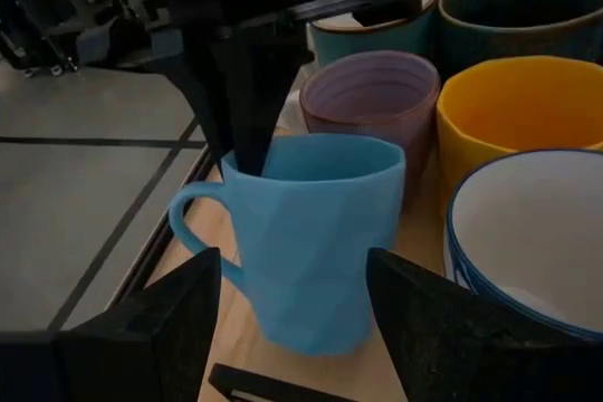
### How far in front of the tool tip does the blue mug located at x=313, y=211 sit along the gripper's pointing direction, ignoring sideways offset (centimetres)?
Roughly 4.0 cm

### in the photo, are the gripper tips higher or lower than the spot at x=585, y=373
Higher

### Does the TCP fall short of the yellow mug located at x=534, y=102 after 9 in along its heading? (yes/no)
No

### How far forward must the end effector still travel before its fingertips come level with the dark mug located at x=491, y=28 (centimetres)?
Roughly 14.1 cm

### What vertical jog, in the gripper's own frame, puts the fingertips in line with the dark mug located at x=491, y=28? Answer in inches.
Up 3.2 in

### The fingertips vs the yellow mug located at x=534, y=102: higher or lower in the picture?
Lower

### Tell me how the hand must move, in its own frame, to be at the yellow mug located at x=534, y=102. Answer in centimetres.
Right 15.4 cm, up 3.9 cm, forward 13.3 cm

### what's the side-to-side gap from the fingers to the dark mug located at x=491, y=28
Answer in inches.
Right 4.9 in

